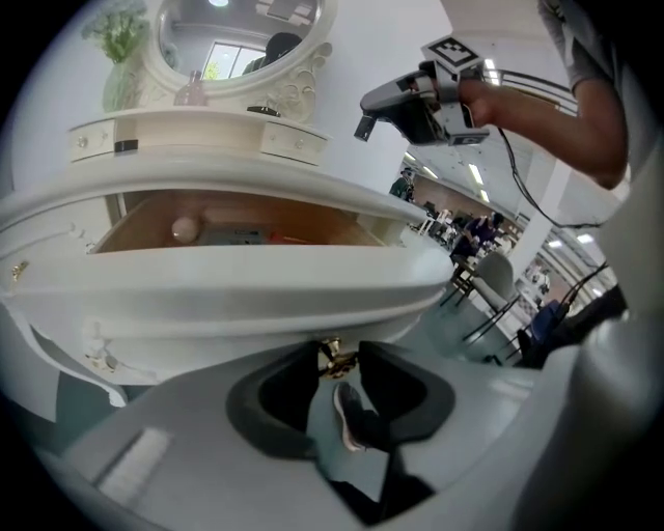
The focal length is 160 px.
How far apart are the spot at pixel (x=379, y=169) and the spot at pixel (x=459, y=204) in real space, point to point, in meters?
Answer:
The distance from the spot at pixel (x=379, y=169) to the spot at pixel (x=459, y=204) is 5.38 metres.
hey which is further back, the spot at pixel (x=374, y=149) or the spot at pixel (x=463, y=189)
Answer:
In this photo, of the spot at pixel (x=374, y=149) and the spot at pixel (x=463, y=189), the more distant one is the spot at pixel (x=463, y=189).
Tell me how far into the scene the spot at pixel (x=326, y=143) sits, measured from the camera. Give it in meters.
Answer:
Measured from the camera, the spot at pixel (x=326, y=143) is 0.37 metres away.
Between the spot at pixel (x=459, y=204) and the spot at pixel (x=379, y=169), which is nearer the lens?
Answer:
For the spot at pixel (x=379, y=169) versus the spot at pixel (x=459, y=204), closer to the camera is the spot at pixel (x=379, y=169).
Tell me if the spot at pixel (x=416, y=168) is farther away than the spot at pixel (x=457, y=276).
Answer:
Yes
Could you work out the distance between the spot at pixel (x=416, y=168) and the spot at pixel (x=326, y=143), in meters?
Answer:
In the real scene, the spot at pixel (x=416, y=168) and the spot at pixel (x=326, y=143) are separated by 5.48 metres, point to point.
